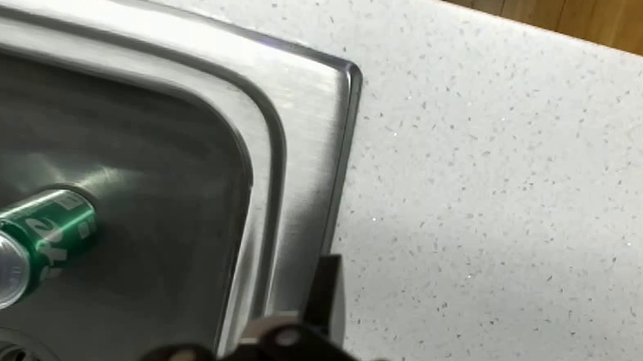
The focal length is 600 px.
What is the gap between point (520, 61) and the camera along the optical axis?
332 millimetres

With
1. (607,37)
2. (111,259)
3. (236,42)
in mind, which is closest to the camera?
(236,42)

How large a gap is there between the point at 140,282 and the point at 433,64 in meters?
0.283

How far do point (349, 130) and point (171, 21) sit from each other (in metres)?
0.109

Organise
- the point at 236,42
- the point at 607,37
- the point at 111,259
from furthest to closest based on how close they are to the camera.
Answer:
the point at 607,37, the point at 111,259, the point at 236,42

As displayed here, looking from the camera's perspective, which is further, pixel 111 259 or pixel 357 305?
pixel 111 259

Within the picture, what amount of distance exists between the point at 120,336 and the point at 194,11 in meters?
0.273

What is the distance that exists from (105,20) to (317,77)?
112 millimetres

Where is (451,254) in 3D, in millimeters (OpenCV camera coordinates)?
(77, 44, 348)

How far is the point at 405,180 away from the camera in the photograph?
1.129ft

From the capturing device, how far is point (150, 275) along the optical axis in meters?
0.473

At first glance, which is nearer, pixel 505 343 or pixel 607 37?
pixel 505 343

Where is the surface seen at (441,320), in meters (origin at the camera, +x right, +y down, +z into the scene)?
(0.072, 0.085, 0.353)

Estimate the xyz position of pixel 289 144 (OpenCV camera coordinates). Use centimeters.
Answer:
(-1.7, -2.0, 33.9)

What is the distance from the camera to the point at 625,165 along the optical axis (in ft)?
1.109

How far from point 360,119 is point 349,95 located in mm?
15

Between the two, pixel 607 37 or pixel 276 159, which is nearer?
pixel 276 159

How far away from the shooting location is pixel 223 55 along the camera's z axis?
33.4cm

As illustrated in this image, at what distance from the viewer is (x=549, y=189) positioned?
0.341m

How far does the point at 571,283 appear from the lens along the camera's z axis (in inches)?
13.69

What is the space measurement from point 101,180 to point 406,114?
0.806ft

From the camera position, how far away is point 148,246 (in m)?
0.470

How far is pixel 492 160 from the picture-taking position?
34.1cm
